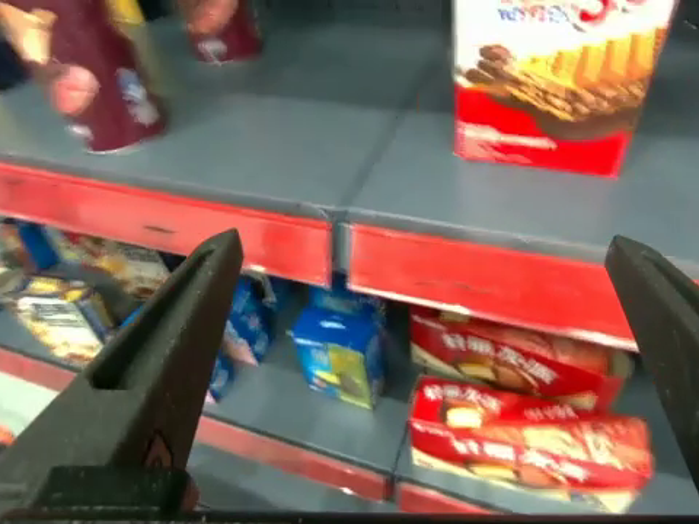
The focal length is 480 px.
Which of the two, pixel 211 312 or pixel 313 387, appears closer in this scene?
pixel 211 312

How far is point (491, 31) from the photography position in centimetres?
25.3

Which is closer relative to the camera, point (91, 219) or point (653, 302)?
point (653, 302)

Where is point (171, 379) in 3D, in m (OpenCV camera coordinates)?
(-0.030, 0.020, 0.085)

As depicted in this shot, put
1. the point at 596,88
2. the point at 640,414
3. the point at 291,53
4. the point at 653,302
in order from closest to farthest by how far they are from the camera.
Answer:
the point at 653,302
the point at 596,88
the point at 291,53
the point at 640,414

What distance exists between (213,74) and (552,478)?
53.6 centimetres

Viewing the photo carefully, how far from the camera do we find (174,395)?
0.281ft

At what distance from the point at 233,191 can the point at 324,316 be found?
0.324 m

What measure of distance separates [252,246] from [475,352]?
15.42 inches

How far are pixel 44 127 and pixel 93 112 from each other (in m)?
0.096

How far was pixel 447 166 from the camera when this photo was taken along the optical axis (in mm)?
305

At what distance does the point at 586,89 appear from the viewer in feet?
0.826

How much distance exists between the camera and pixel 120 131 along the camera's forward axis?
360mm

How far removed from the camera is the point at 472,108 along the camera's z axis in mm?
284

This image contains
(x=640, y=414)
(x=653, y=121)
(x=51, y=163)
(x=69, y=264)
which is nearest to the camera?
(x=653, y=121)

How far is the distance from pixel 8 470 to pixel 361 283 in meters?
0.234

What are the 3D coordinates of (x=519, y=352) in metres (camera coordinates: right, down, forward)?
(0.208, 0.112, 0.567)

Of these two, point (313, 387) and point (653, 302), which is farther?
point (313, 387)

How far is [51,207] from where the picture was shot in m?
0.379

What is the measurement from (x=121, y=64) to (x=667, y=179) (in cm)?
36.4

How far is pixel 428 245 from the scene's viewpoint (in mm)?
264

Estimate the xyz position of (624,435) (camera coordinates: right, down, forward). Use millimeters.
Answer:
(281, 179, 463)

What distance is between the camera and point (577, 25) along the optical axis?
0.236m
